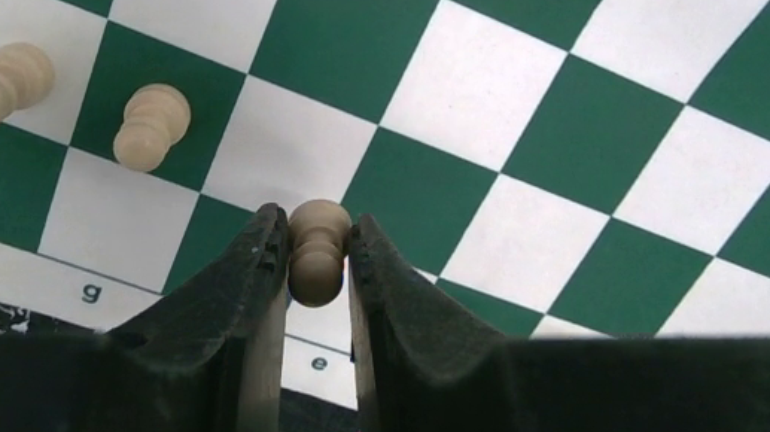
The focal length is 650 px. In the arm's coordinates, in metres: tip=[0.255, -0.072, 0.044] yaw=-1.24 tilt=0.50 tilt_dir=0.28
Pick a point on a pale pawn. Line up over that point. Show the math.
Pale pawn: pixel (317, 249)
Going straight down, the gripper lands at: (316, 224)
Gap right in the picture ≈ 0.000 m
Gap up in the picture ≈ 0.004 m
Picture right, in the arm's axes = (cos(yaw), sin(yaw)) = (cos(-1.24), sin(-1.24)) = (0.325, -0.946)
Picture up, in the arm's axes = (-sin(yaw), cos(yaw)) = (0.946, 0.325)
Move = gap right · picture right + gap up · picture up = 0.000 · (0.325, -0.946) + 0.004 · (0.946, 0.325) = (0.004, 0.001) m
Goal = tip + move = (0.255, -0.072) + (0.004, 0.001) = (0.259, -0.071) m
Distance to move = √(0.004² + 0.001²) = 0.004 m
Lined up already (within 0.02 m)? 0.004 < 0.02, so yes
